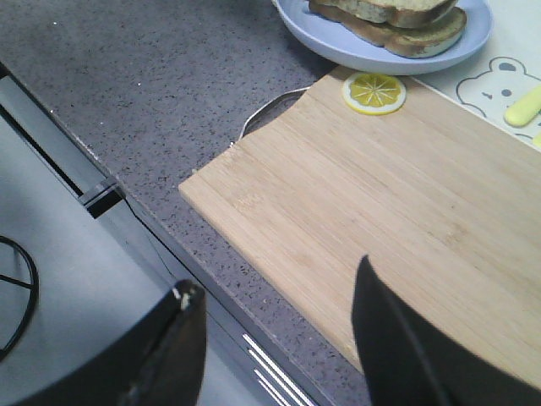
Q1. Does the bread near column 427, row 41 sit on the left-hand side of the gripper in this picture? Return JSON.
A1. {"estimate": false}

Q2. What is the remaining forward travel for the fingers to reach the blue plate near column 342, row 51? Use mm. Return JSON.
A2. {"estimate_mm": 303}

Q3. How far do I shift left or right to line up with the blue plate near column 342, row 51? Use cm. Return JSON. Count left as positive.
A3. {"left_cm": -6.3}

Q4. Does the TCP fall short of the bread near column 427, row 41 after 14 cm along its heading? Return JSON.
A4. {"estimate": true}

